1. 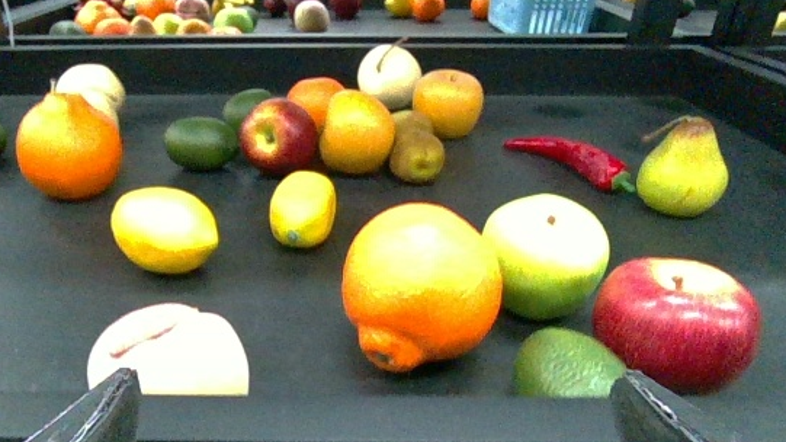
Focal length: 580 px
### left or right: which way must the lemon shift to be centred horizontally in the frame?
right

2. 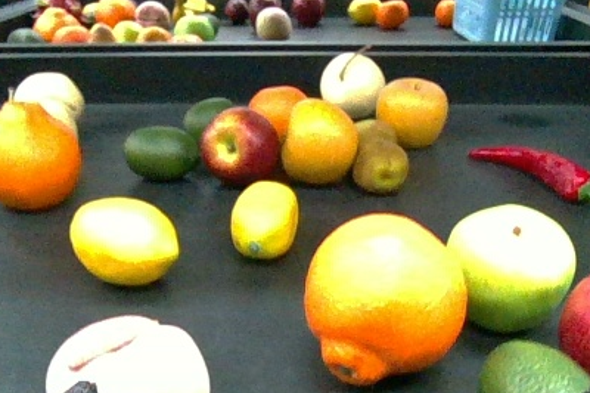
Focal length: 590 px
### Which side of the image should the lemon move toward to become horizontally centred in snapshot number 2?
right

